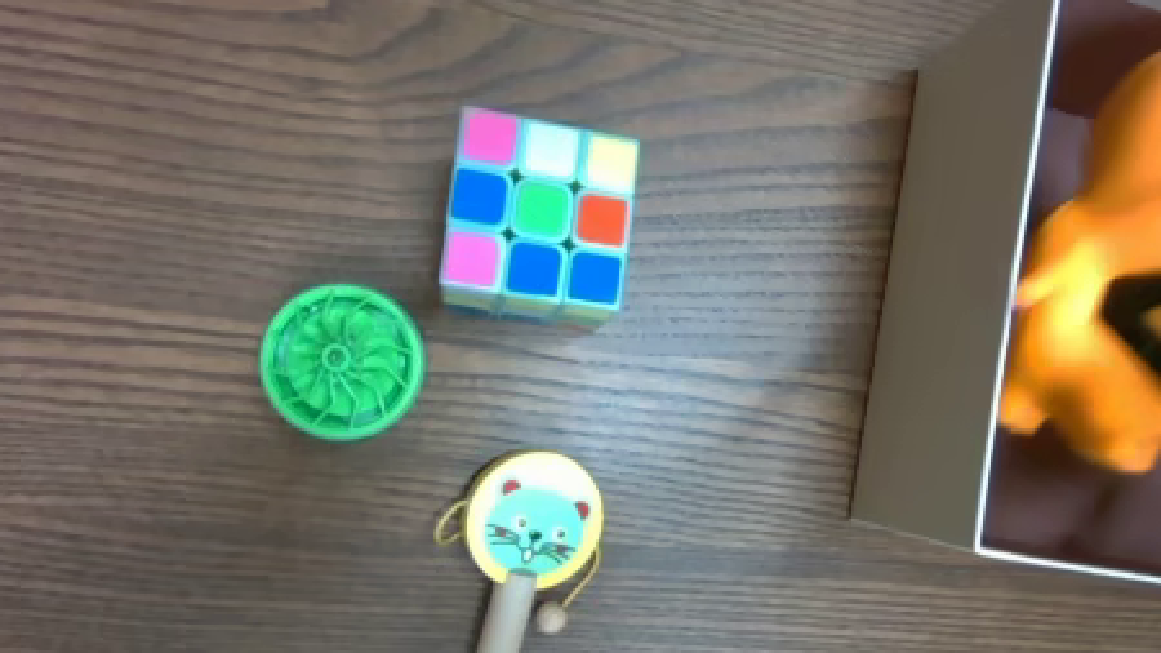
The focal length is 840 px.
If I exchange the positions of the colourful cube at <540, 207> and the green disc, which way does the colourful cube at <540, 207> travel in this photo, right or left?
left
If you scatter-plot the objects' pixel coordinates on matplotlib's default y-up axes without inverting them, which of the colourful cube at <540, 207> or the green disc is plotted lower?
the colourful cube
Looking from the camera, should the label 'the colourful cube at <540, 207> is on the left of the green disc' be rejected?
yes
